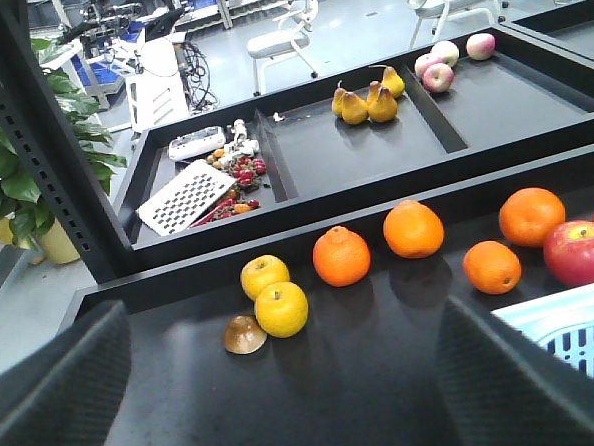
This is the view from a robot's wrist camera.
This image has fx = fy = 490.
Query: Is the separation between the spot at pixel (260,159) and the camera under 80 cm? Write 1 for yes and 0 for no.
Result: 0
